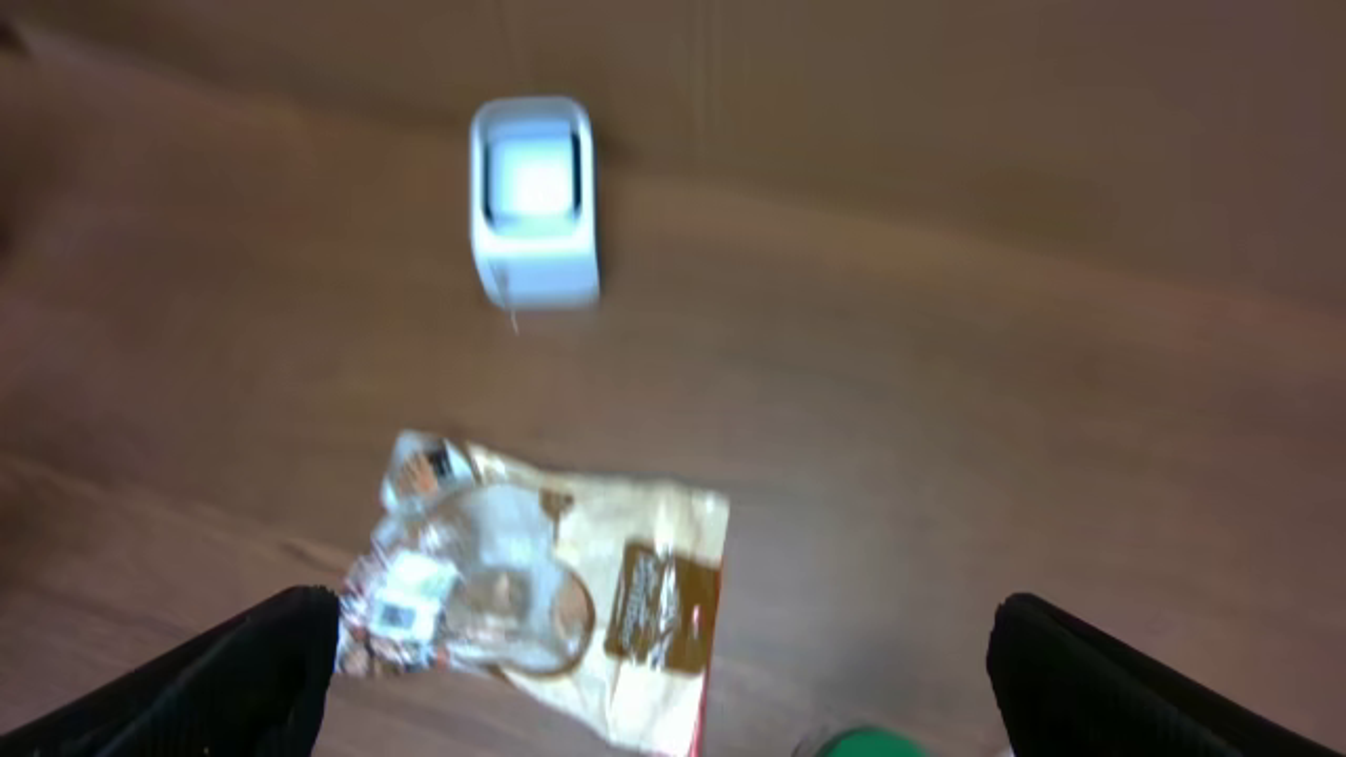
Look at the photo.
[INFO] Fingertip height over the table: 35.0 cm.
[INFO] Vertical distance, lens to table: 45.1 cm.
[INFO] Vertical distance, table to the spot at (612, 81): 7.5 cm.
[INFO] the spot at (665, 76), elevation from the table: 9.1 cm.
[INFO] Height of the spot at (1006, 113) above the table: 11.2 cm.
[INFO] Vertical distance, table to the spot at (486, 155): 8.3 cm.
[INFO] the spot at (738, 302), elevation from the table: 0.0 cm.
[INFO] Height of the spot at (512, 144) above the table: 8.5 cm.
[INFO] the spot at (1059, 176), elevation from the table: 6.7 cm.
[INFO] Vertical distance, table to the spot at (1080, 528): 0.0 cm.
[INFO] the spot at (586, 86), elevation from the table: 6.5 cm.
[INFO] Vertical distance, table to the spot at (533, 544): 1.8 cm.
